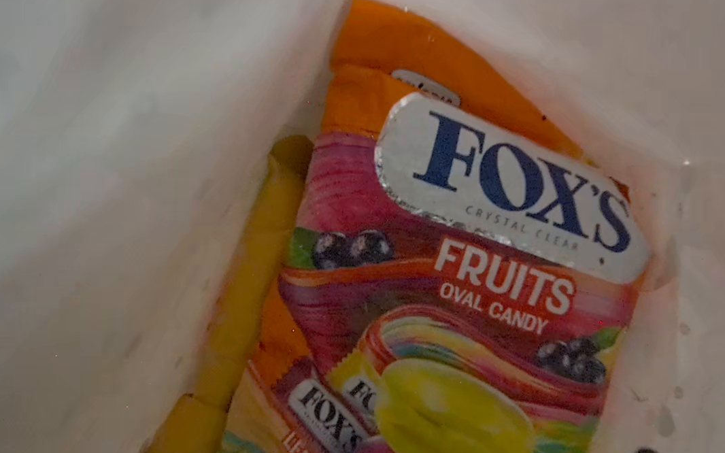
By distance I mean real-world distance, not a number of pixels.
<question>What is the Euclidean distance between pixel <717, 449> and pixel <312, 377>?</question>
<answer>11 cm</answer>
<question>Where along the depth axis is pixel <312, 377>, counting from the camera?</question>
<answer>14 cm</answer>
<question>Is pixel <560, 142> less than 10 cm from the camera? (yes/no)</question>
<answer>No</answer>
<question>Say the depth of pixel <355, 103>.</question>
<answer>14 cm</answer>
